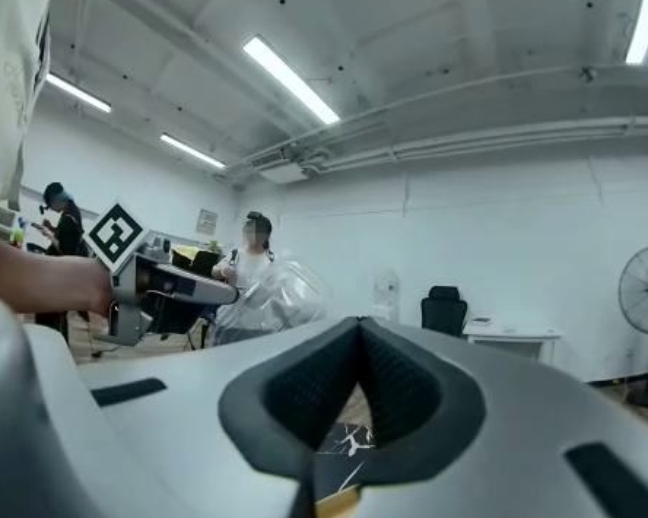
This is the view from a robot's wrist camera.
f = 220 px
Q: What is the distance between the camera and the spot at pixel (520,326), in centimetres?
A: About 166.4cm.
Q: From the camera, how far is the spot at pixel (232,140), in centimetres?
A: About 380.5cm.
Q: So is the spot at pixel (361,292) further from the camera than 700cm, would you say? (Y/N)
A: N.
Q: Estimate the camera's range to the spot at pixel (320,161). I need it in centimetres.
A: About 312.6cm.
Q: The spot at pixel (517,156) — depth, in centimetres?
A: About 180.8cm.
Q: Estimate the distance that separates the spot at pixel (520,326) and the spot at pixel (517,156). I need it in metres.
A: About 1.927m.
